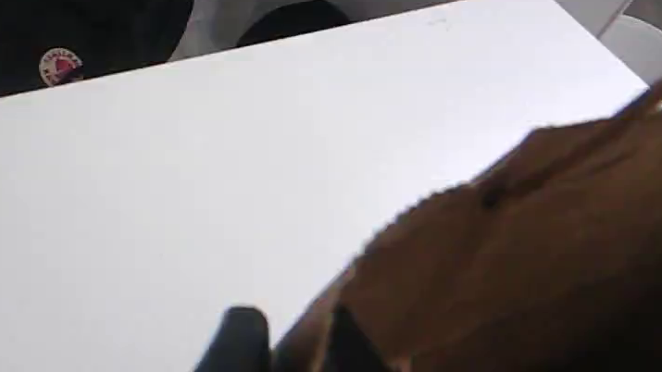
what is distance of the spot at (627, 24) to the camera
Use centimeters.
The spot at (627, 24) sits about 189.4 cm away.

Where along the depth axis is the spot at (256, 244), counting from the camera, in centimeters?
I'd say 45.6 cm.

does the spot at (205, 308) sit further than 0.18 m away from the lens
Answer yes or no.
Yes

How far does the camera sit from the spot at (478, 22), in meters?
Approximately 0.704 m.

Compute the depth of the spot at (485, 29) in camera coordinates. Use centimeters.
Roughly 70.1 cm.

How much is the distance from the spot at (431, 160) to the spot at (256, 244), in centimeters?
I'd say 16.0 cm.

